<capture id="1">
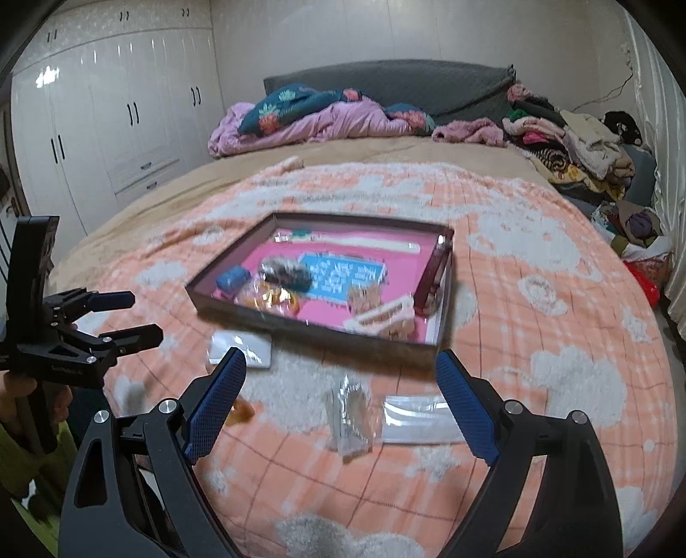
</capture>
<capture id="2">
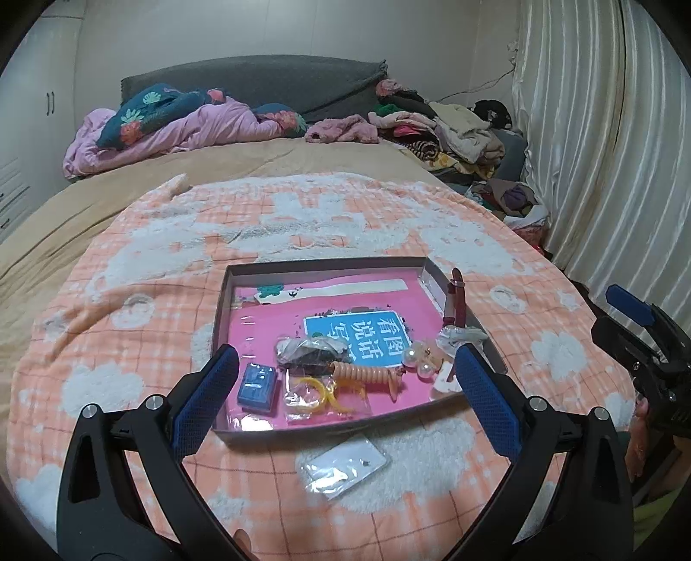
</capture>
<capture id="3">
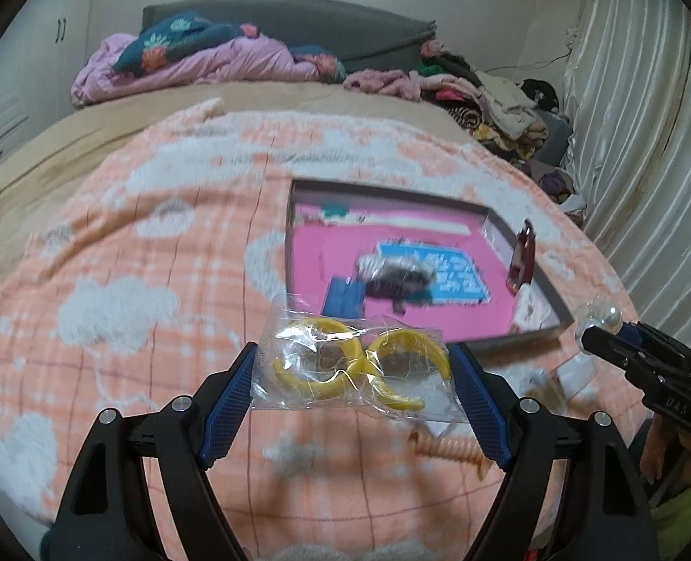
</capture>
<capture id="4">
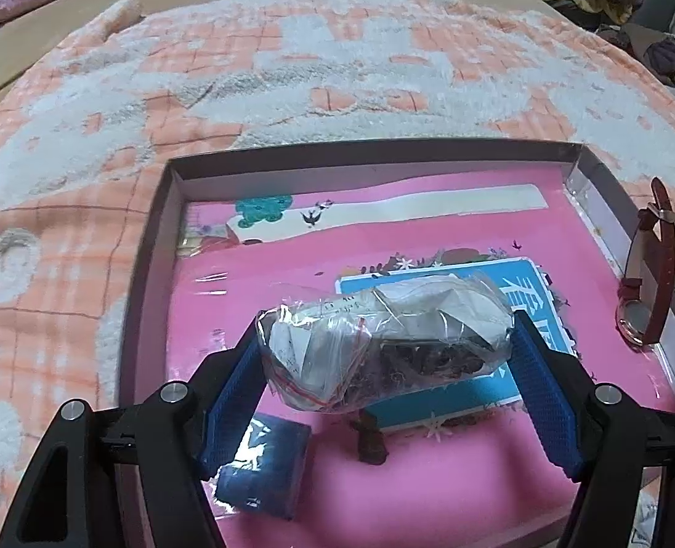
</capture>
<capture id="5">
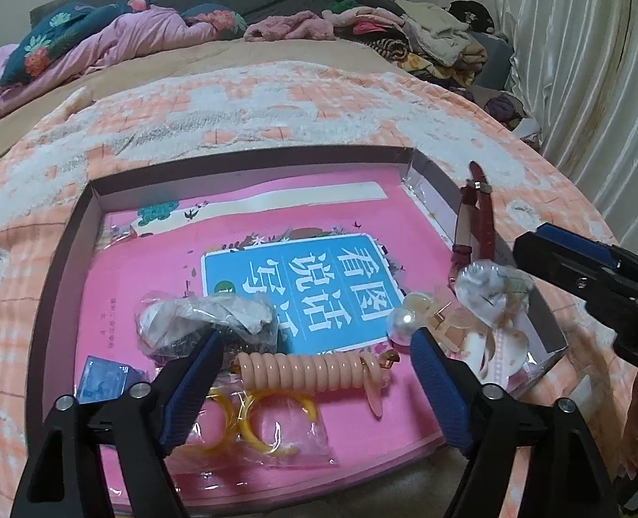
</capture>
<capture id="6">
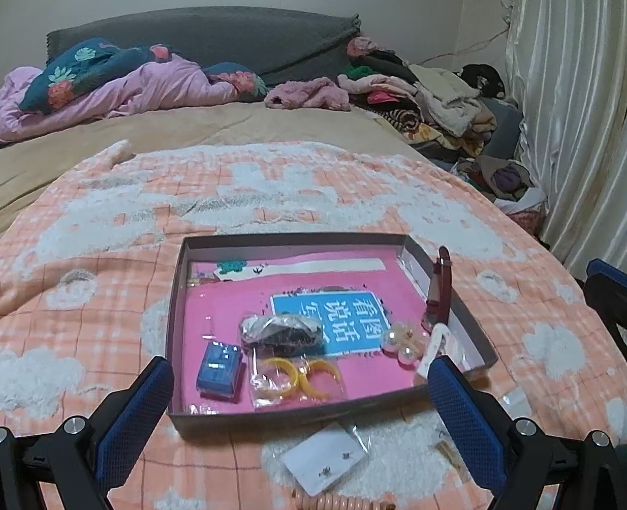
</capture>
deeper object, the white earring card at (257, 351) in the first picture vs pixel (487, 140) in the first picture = pixel (487, 140) in the first picture
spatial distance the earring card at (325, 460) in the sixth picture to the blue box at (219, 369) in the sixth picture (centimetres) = 10.9
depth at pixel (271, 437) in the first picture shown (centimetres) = 19.1
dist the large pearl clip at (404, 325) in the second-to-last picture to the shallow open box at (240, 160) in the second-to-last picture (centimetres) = 17.6
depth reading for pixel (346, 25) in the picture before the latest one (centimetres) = 119.7
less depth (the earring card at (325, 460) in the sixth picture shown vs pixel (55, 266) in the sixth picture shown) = earring card at (325, 460) in the sixth picture shown
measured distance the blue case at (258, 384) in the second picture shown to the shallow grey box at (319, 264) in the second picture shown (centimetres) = 19.7
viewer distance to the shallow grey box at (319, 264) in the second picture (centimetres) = 37.4
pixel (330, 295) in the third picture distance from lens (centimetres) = 21.9
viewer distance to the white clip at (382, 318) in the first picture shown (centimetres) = 24.4
